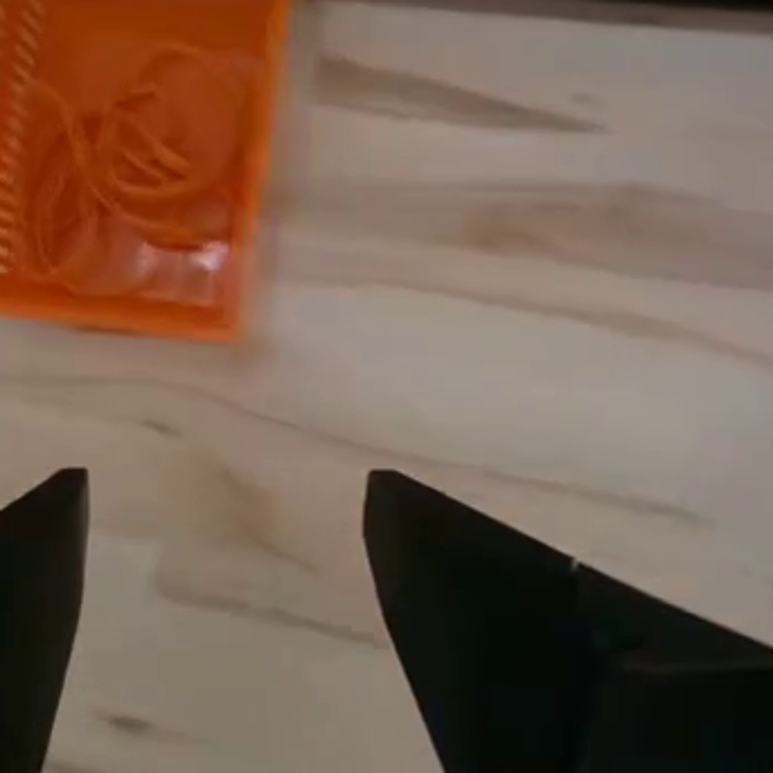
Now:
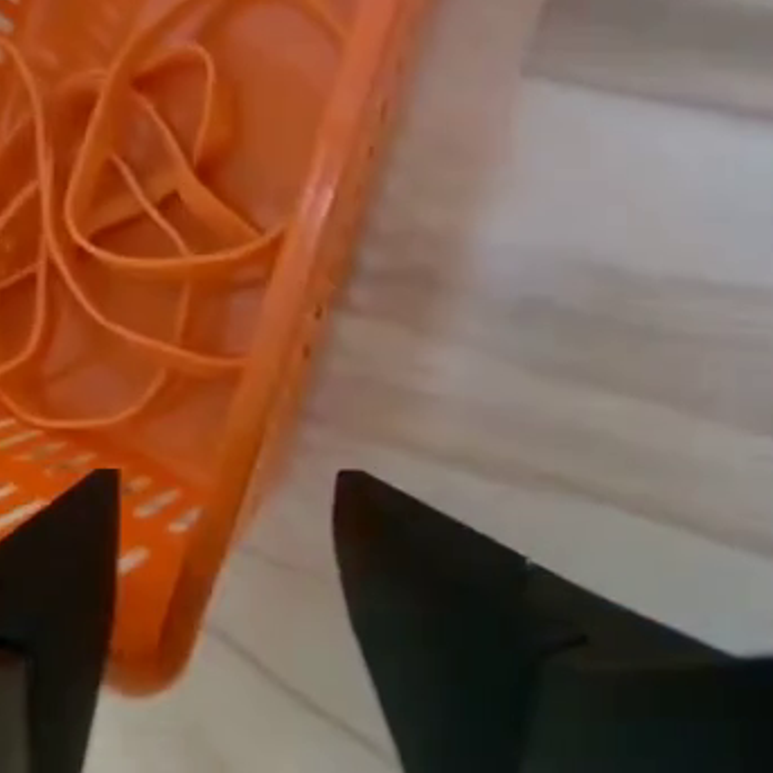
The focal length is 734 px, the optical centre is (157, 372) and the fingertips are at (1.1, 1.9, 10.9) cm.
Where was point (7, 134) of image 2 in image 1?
[43, 141]
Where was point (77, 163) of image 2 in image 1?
[98, 148]
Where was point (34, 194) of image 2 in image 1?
[77, 168]
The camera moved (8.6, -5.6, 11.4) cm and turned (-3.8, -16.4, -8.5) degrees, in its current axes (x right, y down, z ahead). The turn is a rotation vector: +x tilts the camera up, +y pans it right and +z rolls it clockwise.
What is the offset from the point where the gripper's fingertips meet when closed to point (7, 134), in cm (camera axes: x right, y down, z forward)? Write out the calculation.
Same point in image 1: (43, 141)
Lens distortion: small
Without the rotation = (43, 141) rotated by (3.8, 16.4, 8.5) degrees = (294, 86)
Disparity in x = 294 - 7 = 287 px
Pixels from centre = 294 - 157 = 137 px
Depth = (focal length * move right - pixels from centre * move ahead) / disparity = (734 * 8.6 - 137 * 11.4) / 287 = (6312.4 - 1561.8) / 287 = 4750.6 / 287 = 16.6 cm
Right of the camera = (x - centre x) * depth / focal length = (7 - 157) * 16.6 / 734 = -3.4 cm
Down from the camera = (y - centre y) * depth / focal length = (134 - 372) * 16.6 / 734 = -5.4 cm
From the fingertips = (right, down, depth) - fingertips = (-3.4, -5.4, 16.6) - (1.1, 1.9, 10.9) = (-4.5, -7.3, 5.7) cm
Between the fingers? no
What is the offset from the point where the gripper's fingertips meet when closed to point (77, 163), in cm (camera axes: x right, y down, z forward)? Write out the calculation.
Same point in image 1: (98, 148)
Lens distortion: small
Without the rotation = (98, 148) rotated by (3.8, 16.4, 8.5) degrees = (351, 97)
Disparity in x = 351 - 77 = 274 px
Pixels from centre = 351 - 157 = 194 px
Depth = (focal length * move right - pixels from centre * move ahead) / disparity = (734 * 8.6 - 194 * 11.4) / 274 = (6312.4 - 2211.6) / 274 = 4100.8 / 274 = 15.0 cm
Right of the camera = (x - centre x) * depth / focal length = (77 - 157) * 15.0 / 734 = -1.6 cm
Down from the camera = (y - centre y) * depth / focal length = (163 - 372) * 15.0 / 734 = -4.3 cm
From the fingertips = (right, down, depth) - fingertips = (-1.6, -4.3, 15.0) - (1.1, 1.9, 10.9) = (-2.7, -6.2, 4.1) cm
Between the fingers? no
